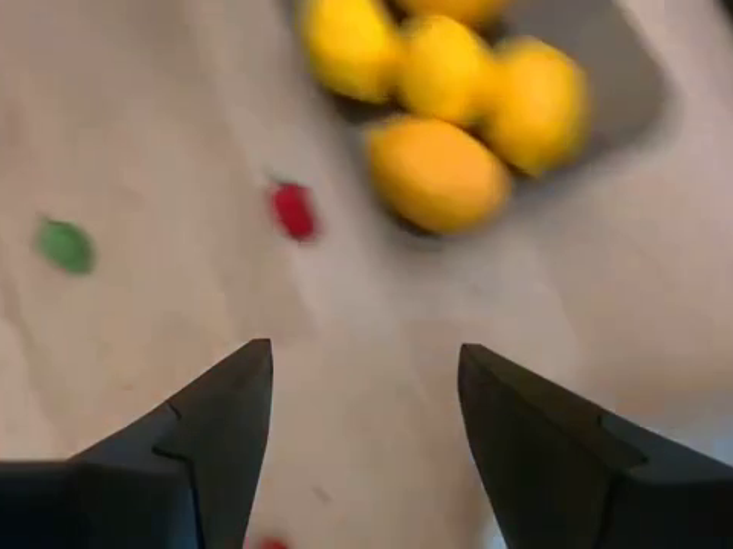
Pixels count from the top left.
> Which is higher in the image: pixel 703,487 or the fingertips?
The fingertips
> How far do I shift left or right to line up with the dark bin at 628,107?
14.0 centimetres right
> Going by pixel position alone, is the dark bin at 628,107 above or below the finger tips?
Above
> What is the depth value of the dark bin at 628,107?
24.4 centimetres
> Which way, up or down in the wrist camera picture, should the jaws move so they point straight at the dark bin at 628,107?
Up
